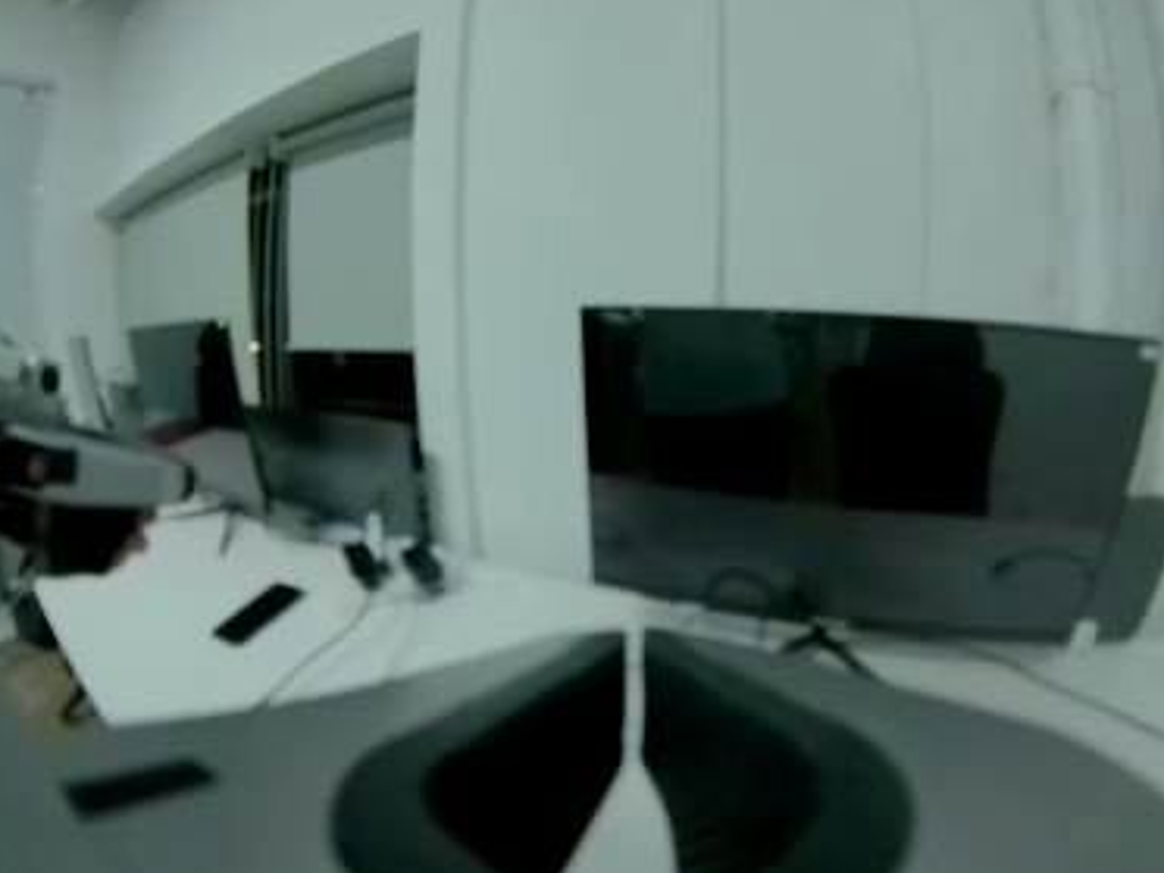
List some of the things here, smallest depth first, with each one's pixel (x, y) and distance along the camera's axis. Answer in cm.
black monitor: [899, 474]; 43.8 cm
black smartphone: [270, 602]; 62.9 cm
small black device: [423, 564]; 69.5 cm
black monitor: [333, 467]; 88.0 cm
white roller blind: [348, 255]; 111.6 cm

